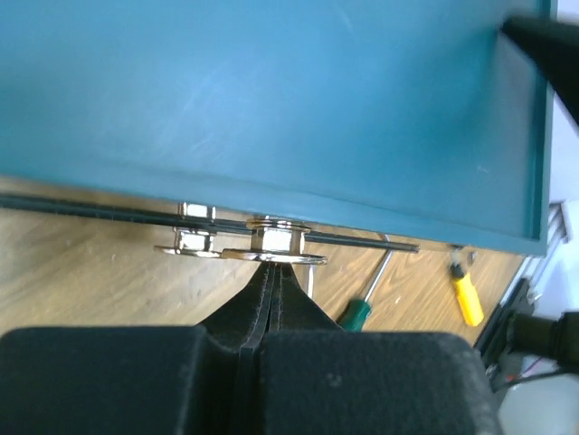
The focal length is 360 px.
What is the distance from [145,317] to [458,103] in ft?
0.69

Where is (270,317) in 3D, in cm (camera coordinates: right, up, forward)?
(-0.5, -2.3, 8.6)

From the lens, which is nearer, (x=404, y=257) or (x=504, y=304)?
(x=404, y=257)

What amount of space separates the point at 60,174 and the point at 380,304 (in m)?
0.34

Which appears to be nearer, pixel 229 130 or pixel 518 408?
pixel 229 130

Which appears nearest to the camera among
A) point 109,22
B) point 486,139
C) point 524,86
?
point 109,22

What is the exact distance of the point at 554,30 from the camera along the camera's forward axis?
15.0 centimetres

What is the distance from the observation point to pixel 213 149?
86 millimetres

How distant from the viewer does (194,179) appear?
0.08 m

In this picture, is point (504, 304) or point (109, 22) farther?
point (504, 304)

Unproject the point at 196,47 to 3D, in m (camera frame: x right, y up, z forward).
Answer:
(-0.022, 0.041, 0.082)

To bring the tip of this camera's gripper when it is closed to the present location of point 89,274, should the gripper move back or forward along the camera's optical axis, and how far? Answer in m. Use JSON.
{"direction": "forward", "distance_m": 0.055}

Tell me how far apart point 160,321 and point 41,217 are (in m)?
0.09

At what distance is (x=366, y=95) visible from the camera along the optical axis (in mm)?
114

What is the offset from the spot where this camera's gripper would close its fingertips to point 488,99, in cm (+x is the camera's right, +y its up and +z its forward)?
(9.5, 7.4, 0.9)

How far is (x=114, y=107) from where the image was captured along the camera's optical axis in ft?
0.24

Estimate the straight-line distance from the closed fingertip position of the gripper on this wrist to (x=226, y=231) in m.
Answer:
0.11

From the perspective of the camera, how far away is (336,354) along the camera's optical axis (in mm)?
31

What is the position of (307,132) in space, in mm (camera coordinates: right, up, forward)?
(4, 25, 102)

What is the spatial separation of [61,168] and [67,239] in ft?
0.51

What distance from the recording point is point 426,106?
0.433ft

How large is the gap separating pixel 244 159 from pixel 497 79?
0.453 ft

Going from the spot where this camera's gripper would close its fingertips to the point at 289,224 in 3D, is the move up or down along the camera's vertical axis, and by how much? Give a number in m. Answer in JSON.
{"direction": "up", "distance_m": 0.018}

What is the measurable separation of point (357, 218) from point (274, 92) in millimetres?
46

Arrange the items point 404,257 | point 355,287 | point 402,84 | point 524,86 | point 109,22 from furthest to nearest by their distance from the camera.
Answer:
1. point 404,257
2. point 355,287
3. point 524,86
4. point 402,84
5. point 109,22

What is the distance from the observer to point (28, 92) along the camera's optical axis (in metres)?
0.06

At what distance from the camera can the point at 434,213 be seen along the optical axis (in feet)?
0.45
